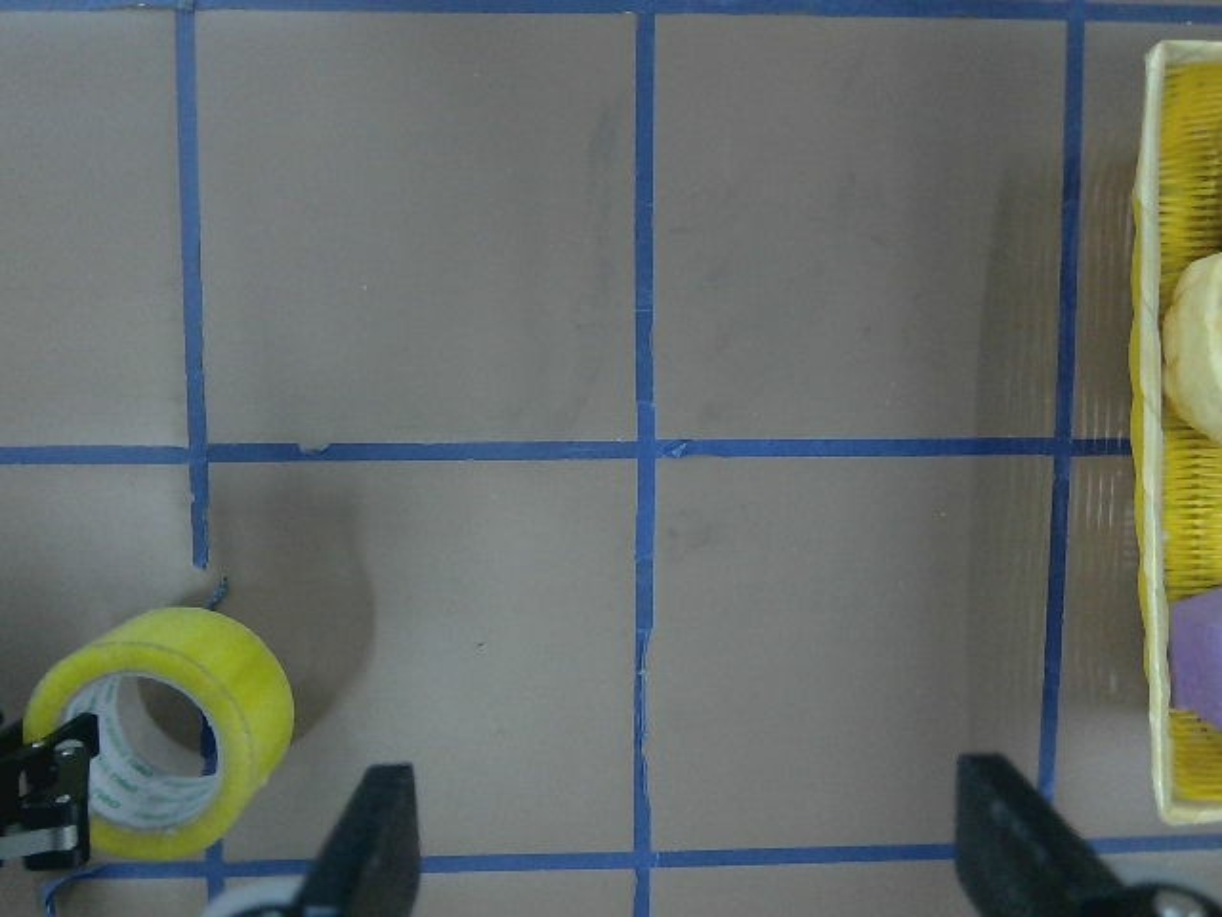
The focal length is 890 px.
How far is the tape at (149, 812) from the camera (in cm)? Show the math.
True span ~ 11.1 cm
Edges: (108, 632), (231, 824)
Apparent span = sqrt((231 - 108)**2 + (824 - 632)**2) = 228 px
Distance from the camera = focal length * true span / apparent span = 890 * 11.1 / 228 = 43.3 cm
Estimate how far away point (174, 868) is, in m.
0.50
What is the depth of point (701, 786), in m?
0.51
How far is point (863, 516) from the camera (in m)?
0.50
